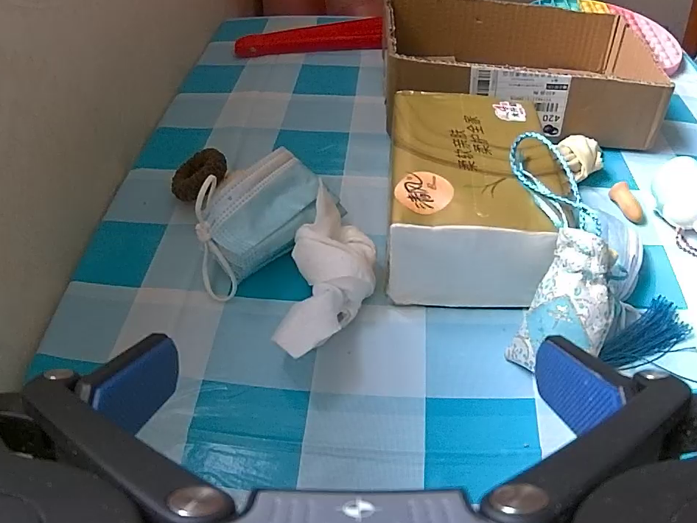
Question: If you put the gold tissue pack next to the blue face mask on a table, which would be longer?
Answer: gold tissue pack

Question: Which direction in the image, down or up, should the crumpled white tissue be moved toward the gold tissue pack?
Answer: up

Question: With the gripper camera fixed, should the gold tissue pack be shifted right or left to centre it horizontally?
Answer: left

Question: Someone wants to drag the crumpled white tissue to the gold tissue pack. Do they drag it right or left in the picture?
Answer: right

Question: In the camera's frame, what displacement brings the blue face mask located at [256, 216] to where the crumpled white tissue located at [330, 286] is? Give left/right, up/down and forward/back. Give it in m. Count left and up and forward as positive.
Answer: (-0.043, -0.036, -0.029)

